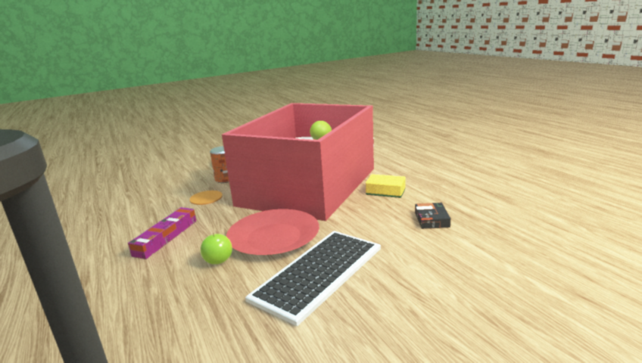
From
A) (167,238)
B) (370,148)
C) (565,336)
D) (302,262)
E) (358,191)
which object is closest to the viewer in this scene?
(565,336)

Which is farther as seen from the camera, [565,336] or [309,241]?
[309,241]

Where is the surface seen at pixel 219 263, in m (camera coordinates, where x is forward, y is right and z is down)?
(0.946, -0.228, 0.184)

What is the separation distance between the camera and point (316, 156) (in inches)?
41.53

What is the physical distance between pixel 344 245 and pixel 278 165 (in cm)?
29.1

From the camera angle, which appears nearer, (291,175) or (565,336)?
(565,336)

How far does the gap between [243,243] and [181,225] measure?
20.2 centimetres

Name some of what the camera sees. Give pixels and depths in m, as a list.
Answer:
- plate (272, 231): 1.075 m
- coaster (205, 197): 1.307 m
- box (432, 215): 1.049 m

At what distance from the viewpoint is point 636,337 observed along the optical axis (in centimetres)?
67.7

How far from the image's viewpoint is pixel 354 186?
1.291 metres

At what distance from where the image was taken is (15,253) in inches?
42.04

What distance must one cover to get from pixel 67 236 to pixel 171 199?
0.982ft

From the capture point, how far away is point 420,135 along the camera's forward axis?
5.813 ft

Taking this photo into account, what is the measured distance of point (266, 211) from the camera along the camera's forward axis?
1147 millimetres

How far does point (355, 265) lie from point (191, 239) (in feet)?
1.451

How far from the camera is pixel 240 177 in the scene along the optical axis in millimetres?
1187

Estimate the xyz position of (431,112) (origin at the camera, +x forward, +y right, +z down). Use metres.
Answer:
(2.130, 0.559, -0.349)

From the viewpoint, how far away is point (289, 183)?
1.122 meters
